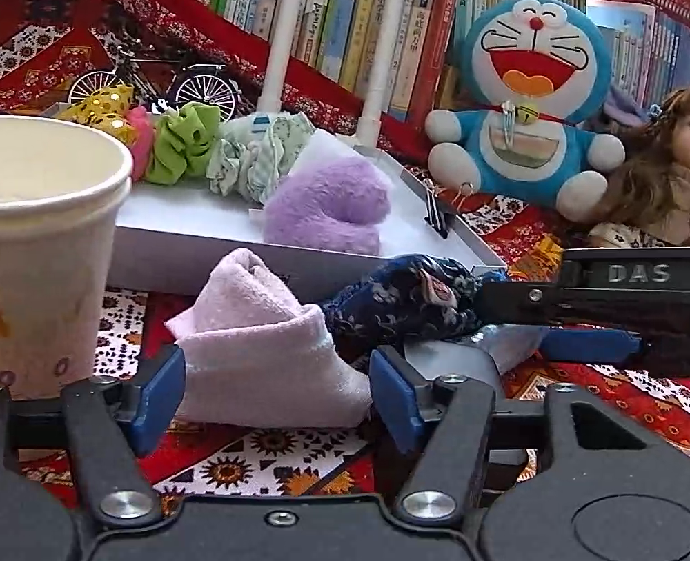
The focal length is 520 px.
What's farther from the viewpoint: the spot at (435, 455) or the spot at (619, 132)?
spot at (619, 132)
What's farther from the viewpoint: the spot at (607, 213) or the spot at (256, 270)?
spot at (607, 213)
What's farther from the viewpoint: the spot at (270, 329) or the spot at (29, 232)?
spot at (270, 329)
